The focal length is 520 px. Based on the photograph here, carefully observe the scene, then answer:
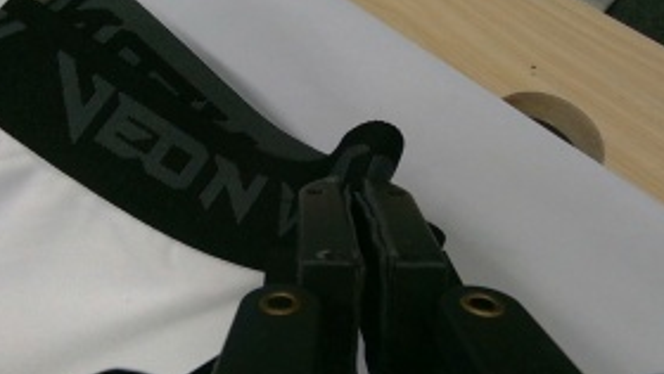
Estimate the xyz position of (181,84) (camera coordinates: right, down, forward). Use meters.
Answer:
(-0.046, -0.031, 0.154)

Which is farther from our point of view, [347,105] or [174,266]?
[347,105]

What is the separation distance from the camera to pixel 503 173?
0.604 feet

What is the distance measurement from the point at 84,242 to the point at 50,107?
0.04 m

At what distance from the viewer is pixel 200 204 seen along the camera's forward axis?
147 millimetres

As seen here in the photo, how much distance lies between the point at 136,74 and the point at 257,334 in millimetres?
109

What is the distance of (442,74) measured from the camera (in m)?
0.20

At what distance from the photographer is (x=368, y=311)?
0.08 meters

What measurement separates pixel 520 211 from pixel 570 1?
0.14m

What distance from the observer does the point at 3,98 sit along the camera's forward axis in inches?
5.50

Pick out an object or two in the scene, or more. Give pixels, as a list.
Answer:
- band (361, 192)

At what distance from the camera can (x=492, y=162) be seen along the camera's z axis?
18.6 centimetres

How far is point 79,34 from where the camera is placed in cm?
14.3

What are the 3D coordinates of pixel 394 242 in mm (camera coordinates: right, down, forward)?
(10, 9, 81)

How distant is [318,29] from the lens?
0.21 metres

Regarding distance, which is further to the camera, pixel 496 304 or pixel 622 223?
pixel 622 223

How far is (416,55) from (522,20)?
0.08m

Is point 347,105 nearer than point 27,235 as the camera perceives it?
No
